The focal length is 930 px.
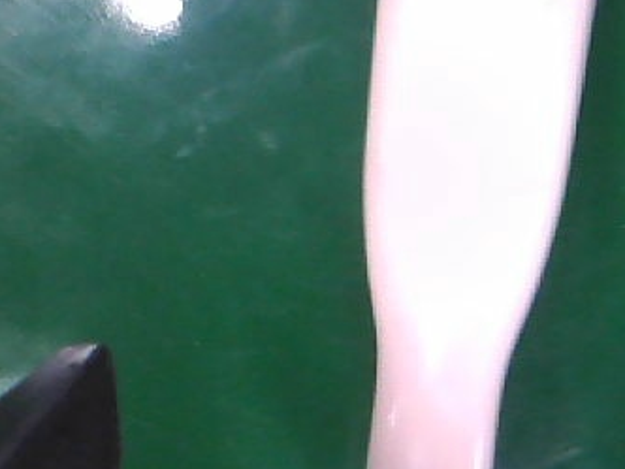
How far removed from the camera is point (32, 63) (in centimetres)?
22.9

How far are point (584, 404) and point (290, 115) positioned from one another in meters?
0.106

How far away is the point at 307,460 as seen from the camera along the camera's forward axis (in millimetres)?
248

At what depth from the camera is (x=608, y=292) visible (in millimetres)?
234

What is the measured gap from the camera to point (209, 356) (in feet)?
0.798

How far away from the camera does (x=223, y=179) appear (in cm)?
23.3

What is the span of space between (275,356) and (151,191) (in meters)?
0.052

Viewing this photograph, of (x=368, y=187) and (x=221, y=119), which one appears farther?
(x=221, y=119)

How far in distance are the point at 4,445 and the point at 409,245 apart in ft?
0.305

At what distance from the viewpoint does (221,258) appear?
0.237 meters

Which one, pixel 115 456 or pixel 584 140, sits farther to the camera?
pixel 584 140

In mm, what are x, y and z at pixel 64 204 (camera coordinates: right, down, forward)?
(-61, -8, 237)

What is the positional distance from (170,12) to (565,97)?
0.333 ft

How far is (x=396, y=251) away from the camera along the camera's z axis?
17.5cm

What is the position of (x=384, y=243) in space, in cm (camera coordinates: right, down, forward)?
(1.4, 0.2, 17.6)

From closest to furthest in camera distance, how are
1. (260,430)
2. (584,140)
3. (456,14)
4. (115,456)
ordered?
1. (115,456)
2. (456,14)
3. (584,140)
4. (260,430)

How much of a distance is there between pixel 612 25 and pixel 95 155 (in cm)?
13.1

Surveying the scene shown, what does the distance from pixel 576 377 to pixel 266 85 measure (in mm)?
109

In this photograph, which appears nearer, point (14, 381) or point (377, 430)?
point (377, 430)

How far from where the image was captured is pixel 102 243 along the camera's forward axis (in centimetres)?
23.8

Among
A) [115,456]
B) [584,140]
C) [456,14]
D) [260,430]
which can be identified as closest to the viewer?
[115,456]

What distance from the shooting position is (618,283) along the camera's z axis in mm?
233

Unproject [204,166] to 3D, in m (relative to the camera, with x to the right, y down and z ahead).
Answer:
(-0.027, -0.017, 0.232)
